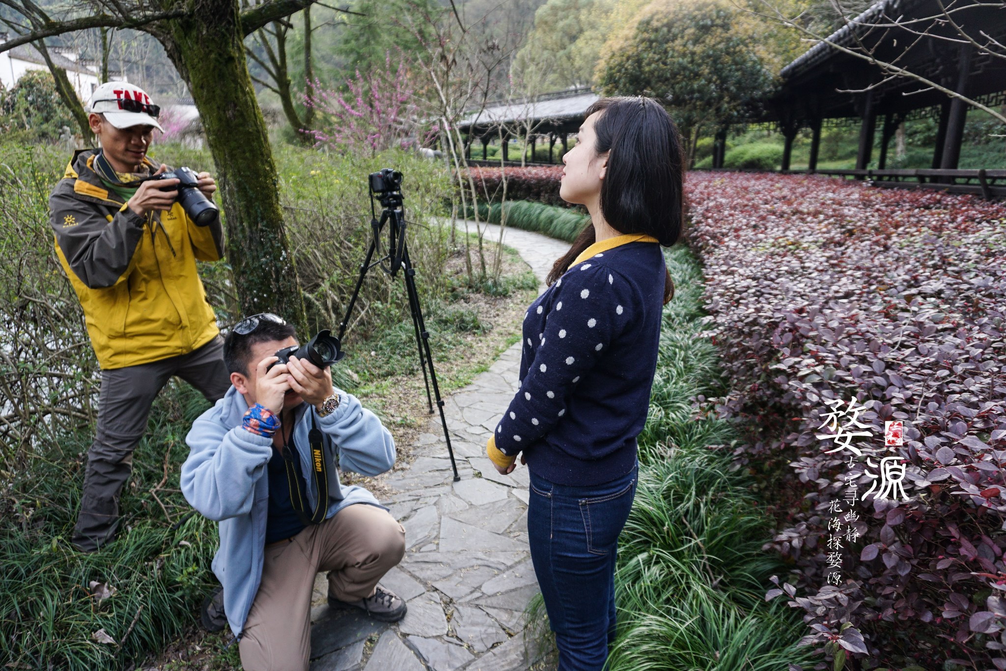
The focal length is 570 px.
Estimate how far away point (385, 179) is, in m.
3.260
